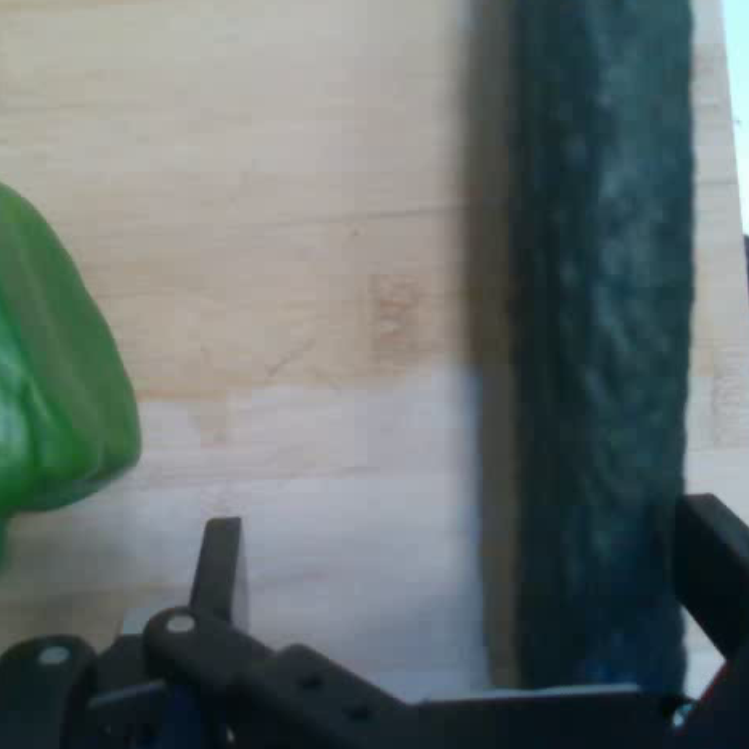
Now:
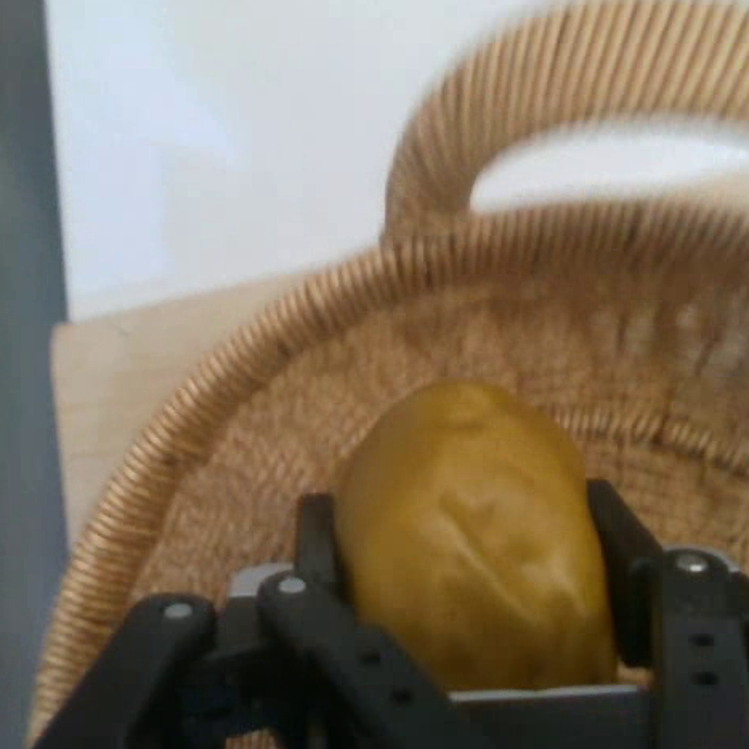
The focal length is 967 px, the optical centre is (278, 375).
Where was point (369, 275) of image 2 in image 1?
out of view
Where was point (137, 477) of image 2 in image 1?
out of view
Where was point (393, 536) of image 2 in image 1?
out of view
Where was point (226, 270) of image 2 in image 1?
out of view
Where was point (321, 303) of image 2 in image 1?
out of view
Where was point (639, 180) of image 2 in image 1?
out of view
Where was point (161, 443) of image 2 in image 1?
out of view
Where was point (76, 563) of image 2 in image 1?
out of view
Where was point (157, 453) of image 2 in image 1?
out of view
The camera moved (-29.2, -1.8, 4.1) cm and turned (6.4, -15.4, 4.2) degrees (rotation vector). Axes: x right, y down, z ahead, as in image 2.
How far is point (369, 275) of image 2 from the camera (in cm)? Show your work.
Match in image 1: out of view, so can't triangulate
Estimated depth ≈ 23.3 cm
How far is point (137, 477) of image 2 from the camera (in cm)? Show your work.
Match in image 1: out of view, so can't triangulate
Estimated depth ≈ 24.7 cm
